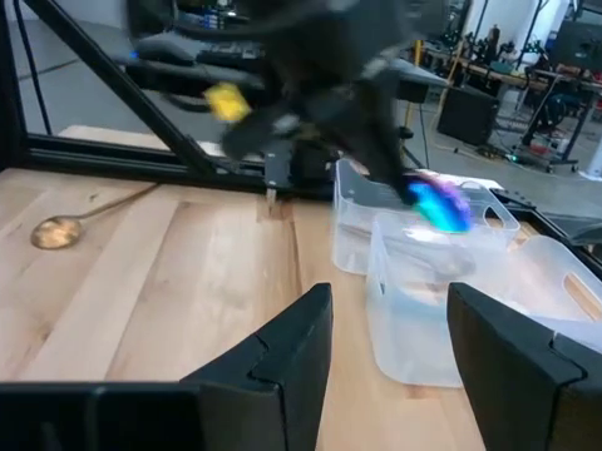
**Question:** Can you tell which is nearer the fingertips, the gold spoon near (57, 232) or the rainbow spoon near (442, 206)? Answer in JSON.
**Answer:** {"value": "rainbow spoon"}

